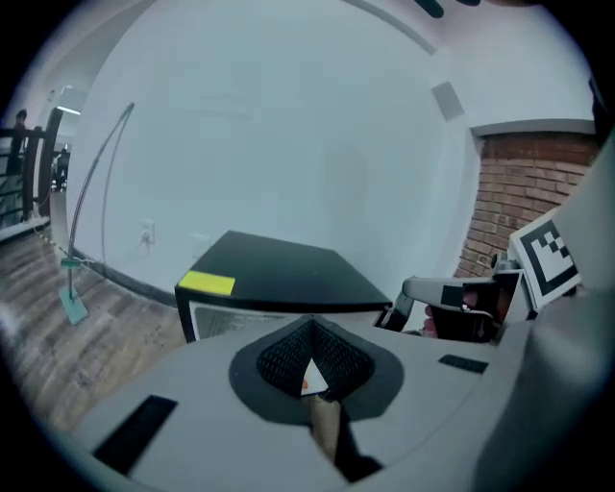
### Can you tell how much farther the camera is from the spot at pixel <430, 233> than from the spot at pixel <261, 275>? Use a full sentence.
How much farther the spot at pixel <430, 233> is than the spot at pixel <261, 275> from the camera: 38.8 cm.

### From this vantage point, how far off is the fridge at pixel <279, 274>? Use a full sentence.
The distance from the camera to the fridge at pixel <279, 274> comes out to 27.3 cm.

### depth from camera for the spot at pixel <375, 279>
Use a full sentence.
The image puts the spot at pixel <375, 279> at a depth of 68.0 cm.

